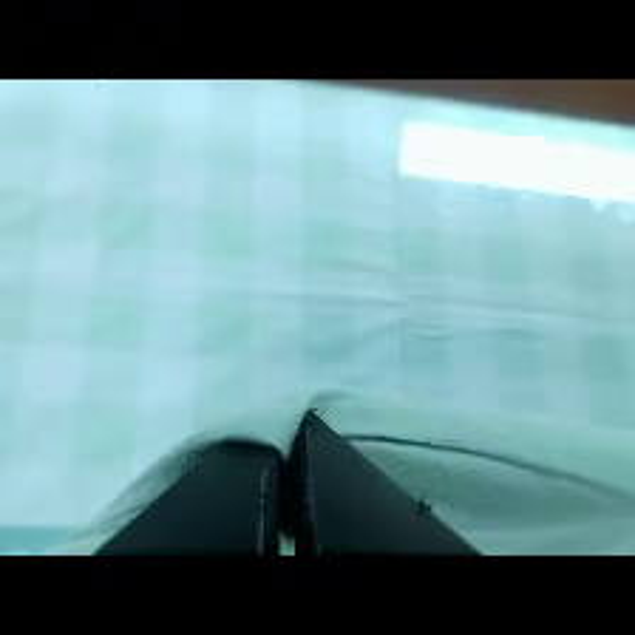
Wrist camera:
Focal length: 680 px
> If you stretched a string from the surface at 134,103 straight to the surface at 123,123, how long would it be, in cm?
It comes to 2.2cm.
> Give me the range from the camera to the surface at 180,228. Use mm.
532mm, roughly.
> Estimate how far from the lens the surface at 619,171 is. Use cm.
Estimated at 64.3cm.
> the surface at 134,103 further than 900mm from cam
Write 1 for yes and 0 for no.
0
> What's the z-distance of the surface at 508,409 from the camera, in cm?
Roughly 53.7cm from the viewpoint.
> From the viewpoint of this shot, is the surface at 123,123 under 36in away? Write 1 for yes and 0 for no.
1
